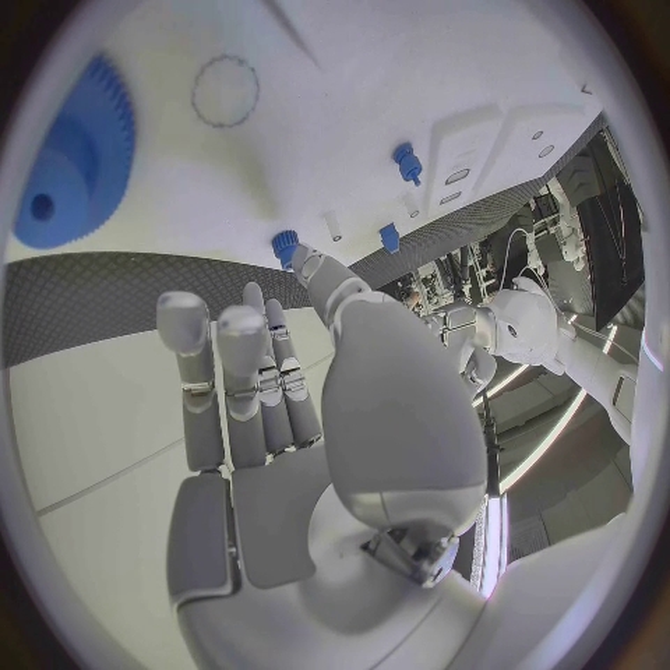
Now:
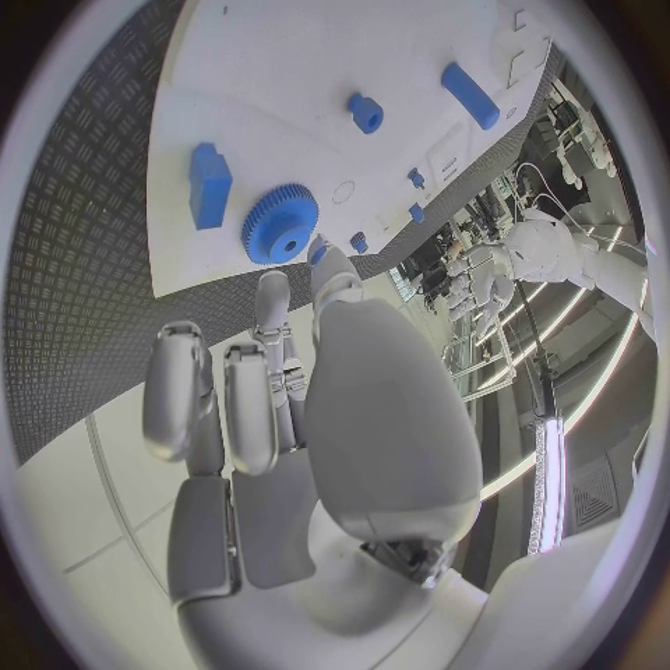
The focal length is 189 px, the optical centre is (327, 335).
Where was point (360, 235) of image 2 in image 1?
[288, 231]
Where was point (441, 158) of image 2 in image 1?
[453, 157]
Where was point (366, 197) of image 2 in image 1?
[303, 143]
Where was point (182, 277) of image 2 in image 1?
out of view
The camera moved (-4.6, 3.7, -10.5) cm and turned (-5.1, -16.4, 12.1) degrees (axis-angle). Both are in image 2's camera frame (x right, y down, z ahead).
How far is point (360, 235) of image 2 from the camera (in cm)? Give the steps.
Same point in image 1: (288, 231)
Lens distortion: too large to triangulate
Depth by eye ≈ 22.2 cm
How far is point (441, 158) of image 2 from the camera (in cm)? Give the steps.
Same point in image 1: (453, 157)
Lens distortion: too large to triangulate
Depth by eye ≈ 16.6 cm
